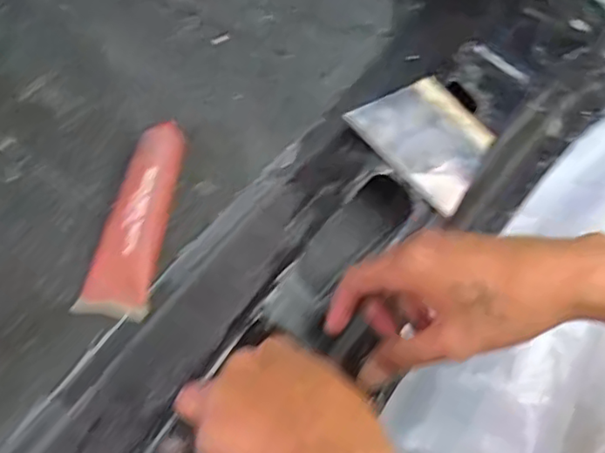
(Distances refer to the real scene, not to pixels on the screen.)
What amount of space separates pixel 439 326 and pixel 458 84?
0.296 m

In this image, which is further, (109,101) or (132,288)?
(109,101)

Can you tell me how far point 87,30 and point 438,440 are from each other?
476 millimetres

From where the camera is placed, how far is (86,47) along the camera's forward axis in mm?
569

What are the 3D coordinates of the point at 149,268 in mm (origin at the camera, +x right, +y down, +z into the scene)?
(-116, 32, 457)

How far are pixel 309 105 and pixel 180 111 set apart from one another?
12.0 cm

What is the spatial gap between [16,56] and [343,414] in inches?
18.57

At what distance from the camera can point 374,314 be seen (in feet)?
1.274

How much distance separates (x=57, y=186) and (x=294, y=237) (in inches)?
8.33

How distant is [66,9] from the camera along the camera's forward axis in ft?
1.881

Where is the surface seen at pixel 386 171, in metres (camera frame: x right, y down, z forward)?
(0.068, -0.044, 0.485)

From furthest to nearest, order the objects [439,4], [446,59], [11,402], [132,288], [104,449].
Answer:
[439,4] → [446,59] → [132,288] → [11,402] → [104,449]

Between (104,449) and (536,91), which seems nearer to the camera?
(104,449)

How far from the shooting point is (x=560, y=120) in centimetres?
60.1

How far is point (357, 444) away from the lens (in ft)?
0.914

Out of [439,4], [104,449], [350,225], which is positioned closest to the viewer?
[104,449]

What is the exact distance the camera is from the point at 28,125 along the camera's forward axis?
543mm

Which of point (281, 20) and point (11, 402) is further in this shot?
point (281, 20)

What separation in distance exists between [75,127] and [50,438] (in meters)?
0.280

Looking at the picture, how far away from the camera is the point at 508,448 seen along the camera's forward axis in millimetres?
455

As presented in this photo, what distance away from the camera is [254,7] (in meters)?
0.606

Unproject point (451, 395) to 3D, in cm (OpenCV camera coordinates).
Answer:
(11.4, 12.9, 46.3)

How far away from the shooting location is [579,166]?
642 millimetres
